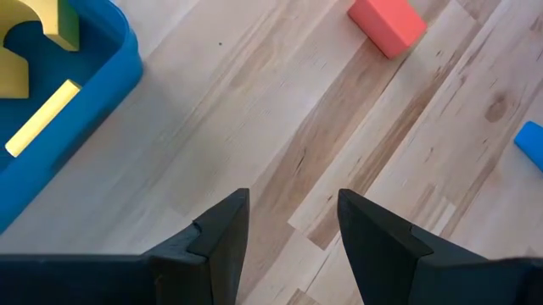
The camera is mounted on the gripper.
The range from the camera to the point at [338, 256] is 25.1 cm.
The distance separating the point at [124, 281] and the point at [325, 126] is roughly 23.0 cm.
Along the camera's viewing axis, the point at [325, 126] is 25.1 cm out.
